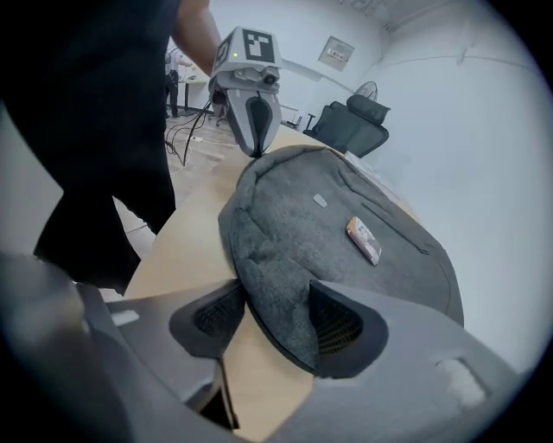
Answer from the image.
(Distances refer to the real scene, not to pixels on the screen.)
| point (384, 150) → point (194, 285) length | 154.4 centimetres. |
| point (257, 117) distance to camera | 18.4 centimetres. |
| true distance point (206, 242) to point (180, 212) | 5.2 centimetres. |
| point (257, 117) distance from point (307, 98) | 255.2 centimetres. |
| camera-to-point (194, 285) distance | 9.8 centimetres. |
